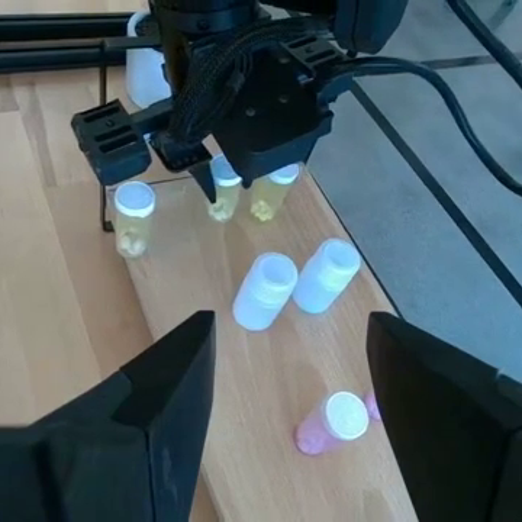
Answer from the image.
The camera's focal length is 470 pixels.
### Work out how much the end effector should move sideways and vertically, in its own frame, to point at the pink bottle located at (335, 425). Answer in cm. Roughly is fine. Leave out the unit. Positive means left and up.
[-4, -13]

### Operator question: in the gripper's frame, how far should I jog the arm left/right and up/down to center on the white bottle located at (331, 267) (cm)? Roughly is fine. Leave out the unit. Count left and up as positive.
[-5, -7]

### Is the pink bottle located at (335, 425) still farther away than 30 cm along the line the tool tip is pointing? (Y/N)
N

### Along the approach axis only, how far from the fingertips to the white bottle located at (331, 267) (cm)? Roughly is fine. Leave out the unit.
21

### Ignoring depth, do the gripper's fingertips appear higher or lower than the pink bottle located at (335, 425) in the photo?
higher

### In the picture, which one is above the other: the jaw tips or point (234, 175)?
point (234, 175)

